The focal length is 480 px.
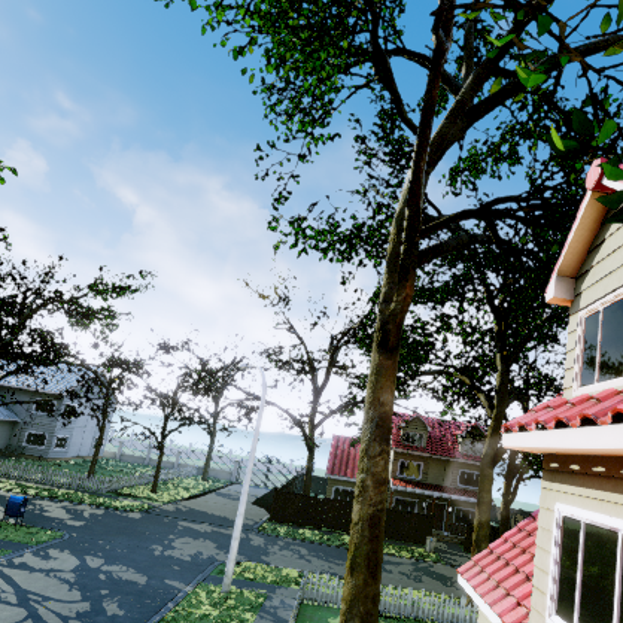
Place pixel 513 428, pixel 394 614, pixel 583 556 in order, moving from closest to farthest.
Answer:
pixel 583 556 → pixel 513 428 → pixel 394 614

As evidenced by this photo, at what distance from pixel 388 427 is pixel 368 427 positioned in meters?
0.58

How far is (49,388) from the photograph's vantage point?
151 ft

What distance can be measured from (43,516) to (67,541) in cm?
512

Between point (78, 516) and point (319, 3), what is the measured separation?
86.6 feet

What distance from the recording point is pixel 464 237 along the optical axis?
57.2 ft

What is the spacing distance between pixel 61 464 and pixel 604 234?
1934 inches

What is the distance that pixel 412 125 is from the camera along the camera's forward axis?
17573 millimetres

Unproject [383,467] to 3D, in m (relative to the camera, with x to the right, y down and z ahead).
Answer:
(2.15, 4.58, 13.35)

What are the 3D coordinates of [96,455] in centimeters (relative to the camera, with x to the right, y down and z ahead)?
(-1687, 1165, 3857)

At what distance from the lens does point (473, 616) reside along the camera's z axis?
1614cm

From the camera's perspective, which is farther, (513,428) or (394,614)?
(394,614)

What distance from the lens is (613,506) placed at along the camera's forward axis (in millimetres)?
4286

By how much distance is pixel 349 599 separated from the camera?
12.1 m

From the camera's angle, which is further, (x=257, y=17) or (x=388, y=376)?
(x=257, y=17)

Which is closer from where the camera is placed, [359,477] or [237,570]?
[359,477]

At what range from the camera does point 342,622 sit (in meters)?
12.1

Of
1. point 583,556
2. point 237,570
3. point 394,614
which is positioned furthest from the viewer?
point 237,570

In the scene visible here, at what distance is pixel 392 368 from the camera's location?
47.5 feet

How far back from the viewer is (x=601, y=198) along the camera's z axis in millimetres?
3492

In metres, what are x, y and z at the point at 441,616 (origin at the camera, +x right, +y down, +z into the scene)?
(5.12, 11.95, 17.06)

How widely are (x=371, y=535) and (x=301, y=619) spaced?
17.0 feet

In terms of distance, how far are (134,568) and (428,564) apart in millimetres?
16661
